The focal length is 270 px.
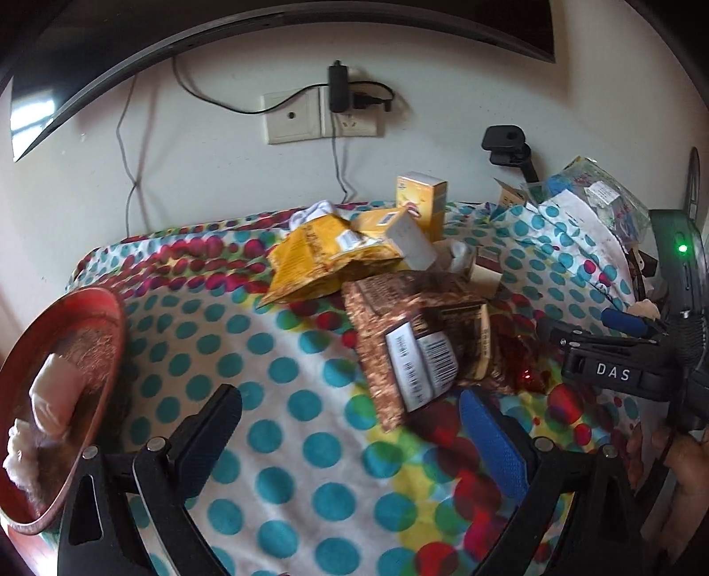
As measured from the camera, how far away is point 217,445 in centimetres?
8.1

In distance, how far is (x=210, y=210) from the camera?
40.5 centimetres

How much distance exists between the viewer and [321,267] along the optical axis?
0.677ft

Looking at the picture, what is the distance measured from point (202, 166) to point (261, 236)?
0.613 feet

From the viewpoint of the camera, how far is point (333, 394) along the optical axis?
179mm

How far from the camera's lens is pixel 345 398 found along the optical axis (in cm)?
17.5

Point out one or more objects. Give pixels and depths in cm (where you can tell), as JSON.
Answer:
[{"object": "red tray", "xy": [106, 336]}, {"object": "upright yellow carton", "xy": [421, 204], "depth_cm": 27.7}, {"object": "charger", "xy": [336, 92], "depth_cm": 27.6}, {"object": "white rolled cloth", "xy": [53, 394]}, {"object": "yellow bag", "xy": [323, 257]}]

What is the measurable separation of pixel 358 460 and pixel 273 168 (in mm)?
410

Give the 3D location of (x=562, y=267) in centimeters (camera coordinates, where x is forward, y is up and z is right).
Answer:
(28.7, 5.2, 29.1)

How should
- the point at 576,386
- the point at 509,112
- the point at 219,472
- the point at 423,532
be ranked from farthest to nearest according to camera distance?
1. the point at 509,112
2. the point at 576,386
3. the point at 219,472
4. the point at 423,532

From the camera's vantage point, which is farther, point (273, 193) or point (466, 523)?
point (273, 193)

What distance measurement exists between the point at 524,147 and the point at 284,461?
0.522 m

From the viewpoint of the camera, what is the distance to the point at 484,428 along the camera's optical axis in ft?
0.279

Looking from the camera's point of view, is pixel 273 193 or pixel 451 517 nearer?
pixel 451 517

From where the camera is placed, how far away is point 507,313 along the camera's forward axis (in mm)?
215

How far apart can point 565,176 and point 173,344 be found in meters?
0.633

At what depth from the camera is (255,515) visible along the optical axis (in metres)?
0.116

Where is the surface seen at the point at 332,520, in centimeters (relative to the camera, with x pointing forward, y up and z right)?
(11.6, -11.8, -1.0)
